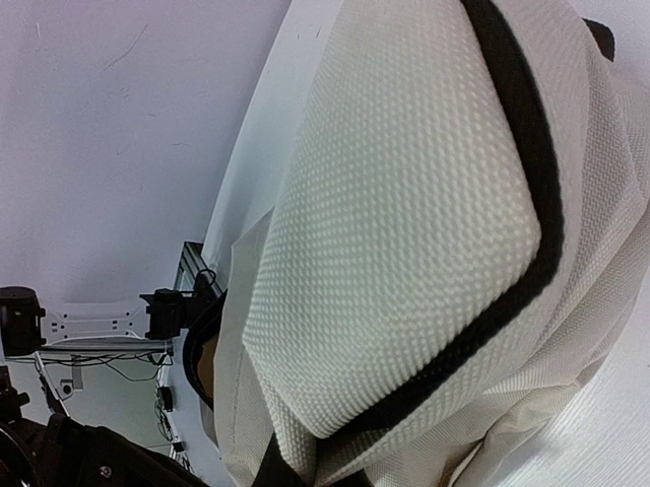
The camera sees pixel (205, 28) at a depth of fifty-seven centimetres.
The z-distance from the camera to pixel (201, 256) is seventy-eight centimetres.
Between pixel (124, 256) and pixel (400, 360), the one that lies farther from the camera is pixel (124, 256).
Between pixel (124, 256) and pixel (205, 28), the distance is fifty-two centimetres.
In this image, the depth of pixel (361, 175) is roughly six centimetres.
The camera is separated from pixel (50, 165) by fifty-two centimetres.
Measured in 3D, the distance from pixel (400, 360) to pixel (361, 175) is four centimetres.
